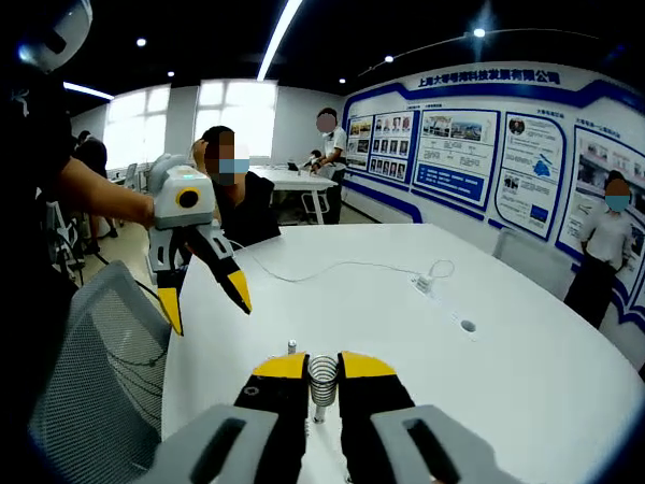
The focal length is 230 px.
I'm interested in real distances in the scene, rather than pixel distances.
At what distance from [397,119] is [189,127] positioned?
3.92 meters

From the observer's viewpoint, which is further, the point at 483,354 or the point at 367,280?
the point at 367,280

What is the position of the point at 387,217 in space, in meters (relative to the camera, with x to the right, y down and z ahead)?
(1.031, -0.386, 3.490)

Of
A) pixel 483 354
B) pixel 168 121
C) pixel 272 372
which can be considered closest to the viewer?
pixel 272 372

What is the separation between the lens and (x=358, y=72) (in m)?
3.49

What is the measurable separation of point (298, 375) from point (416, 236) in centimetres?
99.1

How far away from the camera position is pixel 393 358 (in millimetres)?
338

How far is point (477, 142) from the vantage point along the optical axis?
5.861 feet

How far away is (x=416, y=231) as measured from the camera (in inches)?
40.57

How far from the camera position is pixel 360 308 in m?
0.47

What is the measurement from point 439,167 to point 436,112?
28.65 inches

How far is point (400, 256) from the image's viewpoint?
74.0 cm

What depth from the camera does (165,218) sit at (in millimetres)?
210

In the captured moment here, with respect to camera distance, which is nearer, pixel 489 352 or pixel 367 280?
pixel 489 352

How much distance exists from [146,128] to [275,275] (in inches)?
199.55

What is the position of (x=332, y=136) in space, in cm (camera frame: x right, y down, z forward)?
(12.9, -137.2, 271.5)

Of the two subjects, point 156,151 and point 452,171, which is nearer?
point 452,171

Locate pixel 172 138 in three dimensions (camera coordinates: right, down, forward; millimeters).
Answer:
(-3077, -2143, 3556)

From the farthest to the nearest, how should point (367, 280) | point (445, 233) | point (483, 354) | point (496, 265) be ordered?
point (445, 233) → point (496, 265) → point (367, 280) → point (483, 354)

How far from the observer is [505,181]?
156.4 centimetres

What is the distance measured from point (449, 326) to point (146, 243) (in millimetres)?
3225

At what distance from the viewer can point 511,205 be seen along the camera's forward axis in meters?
1.55

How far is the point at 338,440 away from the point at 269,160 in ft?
15.75
